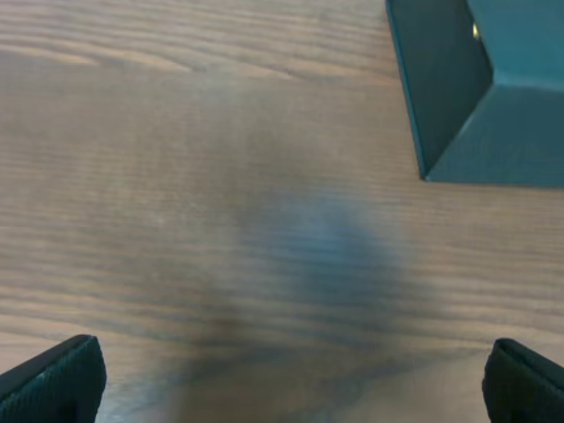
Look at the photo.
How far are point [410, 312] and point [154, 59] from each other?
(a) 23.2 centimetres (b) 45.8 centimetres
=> a
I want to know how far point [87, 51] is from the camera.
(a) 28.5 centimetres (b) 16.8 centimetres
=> a
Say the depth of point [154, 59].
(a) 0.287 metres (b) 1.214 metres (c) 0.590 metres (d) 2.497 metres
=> a
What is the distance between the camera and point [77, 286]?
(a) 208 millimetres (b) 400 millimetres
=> a
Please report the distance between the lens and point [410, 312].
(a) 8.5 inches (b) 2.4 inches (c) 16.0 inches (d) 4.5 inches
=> a
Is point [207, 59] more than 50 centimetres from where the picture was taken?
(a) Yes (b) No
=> b
